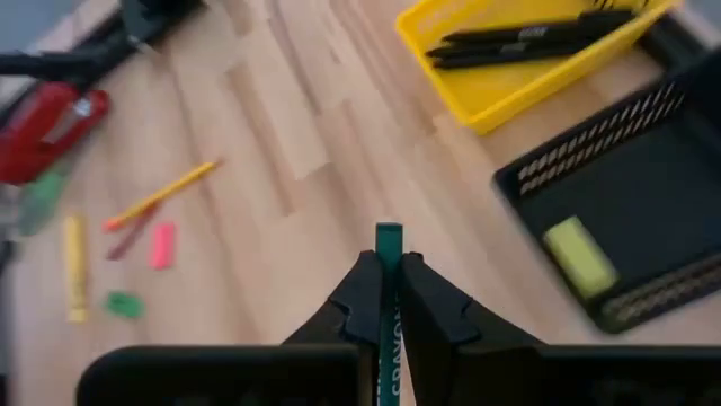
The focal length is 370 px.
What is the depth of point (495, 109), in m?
0.243
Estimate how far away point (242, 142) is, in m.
0.389
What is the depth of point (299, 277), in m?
0.327
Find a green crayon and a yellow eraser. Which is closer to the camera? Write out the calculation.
Green crayon: pixel (388, 239), depth: about 10.1 cm
Yellow eraser: pixel (578, 258), depth: about 24.2 cm
Comparison: 10.1 < 24.2
Closer to the camera: green crayon
